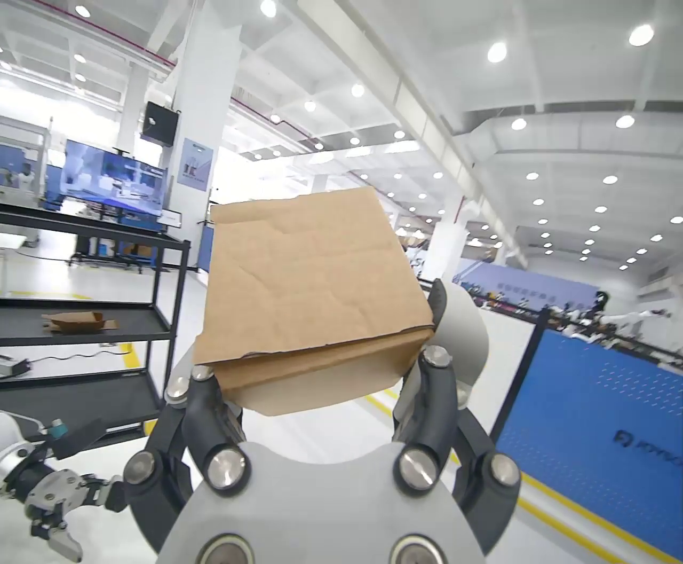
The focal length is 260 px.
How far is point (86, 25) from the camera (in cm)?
287.2
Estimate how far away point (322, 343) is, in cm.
8.6
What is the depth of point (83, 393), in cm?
94.6
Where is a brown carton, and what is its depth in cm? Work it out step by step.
Location: (318, 312)
Edges: (205, 315), (420, 289)
Size in pixels = sqrt((420 - 205)**2 + (315 - 289)**2) = 217 px
Physical size ~ 8.0 cm
Distance = focal length * physical size / size in pixels = 260 * 8.0 / 217 = 9.6 cm
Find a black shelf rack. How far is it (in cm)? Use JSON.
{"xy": [124, 398], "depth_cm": 99.6}
